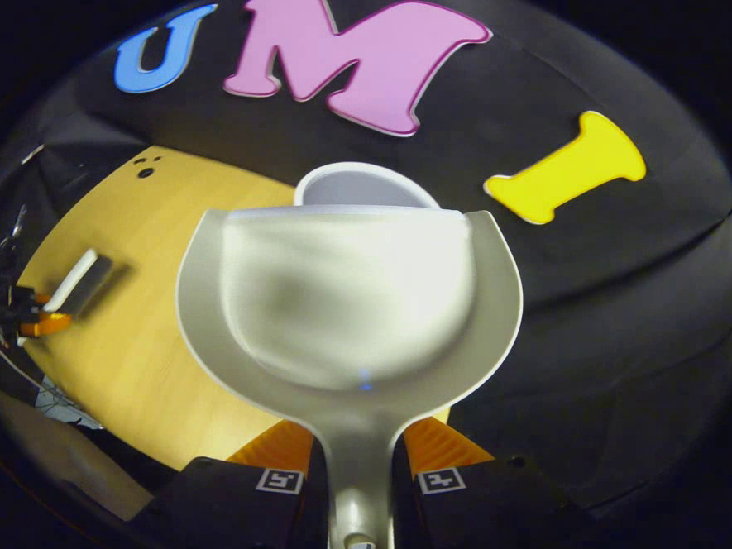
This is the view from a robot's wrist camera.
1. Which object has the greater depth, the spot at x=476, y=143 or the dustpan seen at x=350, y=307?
the spot at x=476, y=143
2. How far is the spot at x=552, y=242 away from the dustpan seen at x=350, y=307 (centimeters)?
50.3 centimeters
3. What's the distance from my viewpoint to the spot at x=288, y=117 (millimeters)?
391 millimeters
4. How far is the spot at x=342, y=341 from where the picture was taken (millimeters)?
152 millimeters
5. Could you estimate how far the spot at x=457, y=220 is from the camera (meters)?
0.169 meters
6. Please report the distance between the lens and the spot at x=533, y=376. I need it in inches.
21.6 inches
